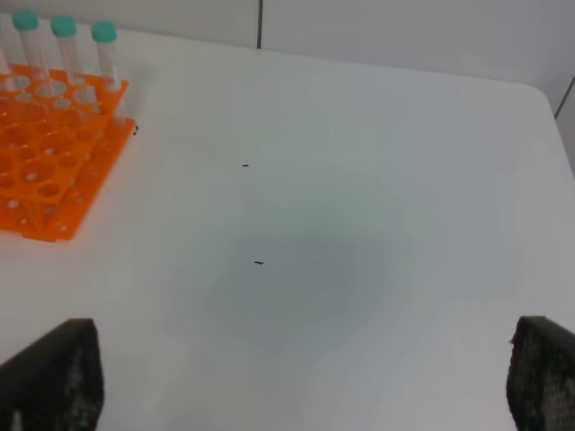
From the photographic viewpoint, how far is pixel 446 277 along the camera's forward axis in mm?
484

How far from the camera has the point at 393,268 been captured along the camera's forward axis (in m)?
0.49

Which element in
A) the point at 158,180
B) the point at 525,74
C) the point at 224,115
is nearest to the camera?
the point at 158,180

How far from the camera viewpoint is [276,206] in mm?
524

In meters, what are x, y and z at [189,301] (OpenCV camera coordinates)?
(-0.081, 0.069, 0.444)

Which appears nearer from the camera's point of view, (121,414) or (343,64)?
(121,414)

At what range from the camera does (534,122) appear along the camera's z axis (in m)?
0.65

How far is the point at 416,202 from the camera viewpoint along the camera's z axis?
0.54 meters

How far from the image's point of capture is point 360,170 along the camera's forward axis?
0.57 metres

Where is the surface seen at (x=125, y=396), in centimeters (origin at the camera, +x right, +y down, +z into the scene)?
(-11.5, 12.6, 38.7)

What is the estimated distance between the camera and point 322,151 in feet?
1.92

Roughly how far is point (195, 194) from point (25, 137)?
0.16 metres

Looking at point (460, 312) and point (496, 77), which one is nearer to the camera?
point (460, 312)

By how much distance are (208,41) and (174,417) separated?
19.57 inches

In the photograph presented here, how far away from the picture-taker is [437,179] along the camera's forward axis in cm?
57.0

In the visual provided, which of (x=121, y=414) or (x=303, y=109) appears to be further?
(x=303, y=109)

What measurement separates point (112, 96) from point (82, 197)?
4.32 inches

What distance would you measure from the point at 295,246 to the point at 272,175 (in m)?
0.09

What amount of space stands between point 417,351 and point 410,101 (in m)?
0.34

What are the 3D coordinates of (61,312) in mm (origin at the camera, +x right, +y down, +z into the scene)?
(-177, 74, 429)

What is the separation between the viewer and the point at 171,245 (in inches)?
18.97

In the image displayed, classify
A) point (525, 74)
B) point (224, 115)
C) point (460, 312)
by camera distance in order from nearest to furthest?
point (460, 312) < point (224, 115) < point (525, 74)

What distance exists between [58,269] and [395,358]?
0.28 metres
